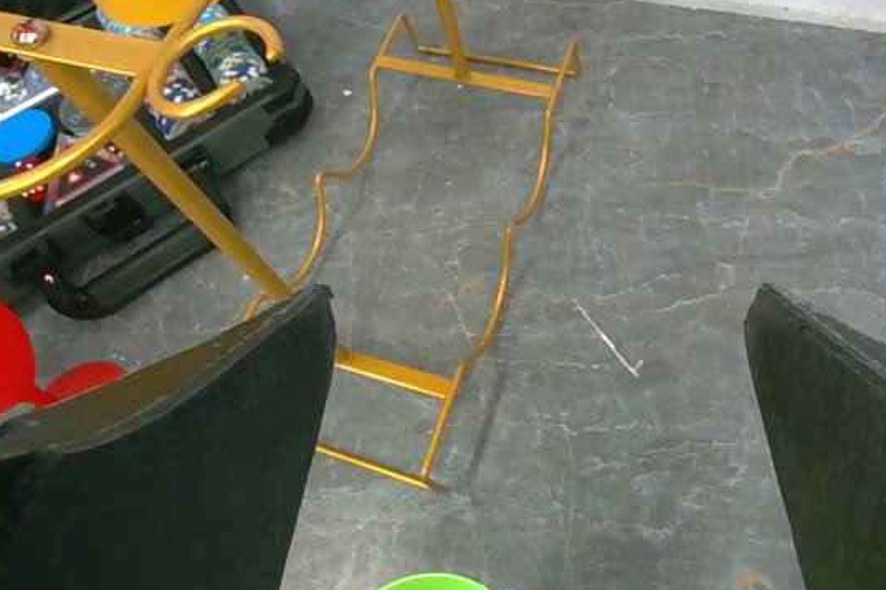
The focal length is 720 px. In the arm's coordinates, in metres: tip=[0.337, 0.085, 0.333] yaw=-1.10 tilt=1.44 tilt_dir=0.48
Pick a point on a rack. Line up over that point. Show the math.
Rack: at (66, 48)
Where the gripper would land: (593, 527)
Error right in the image ≈ -0.127 m
Error up in the image ≈ 0.074 m
Image right, in the arm's axes = (cos(yaw), sin(yaw)) = (cos(-1.10), sin(-1.10)) = (0.454, -0.891)
Image up, in the arm's axes = (-sin(yaw), cos(yaw)) = (0.891, 0.454)
Move = error right × image right + error up × image up = -0.127 × (0.454, -0.891) + 0.074 × (0.891, 0.454) = (0.008, 0.147) m
Goal = tip + move = (0.337, 0.085) + (0.008, 0.147) = (0.345, 0.232) m
Length of the move = √(0.008² + 0.147²) = 0.147 m
Lined up to begin with (within 0.02 m)? 0.147 ≥ 0.02, so no
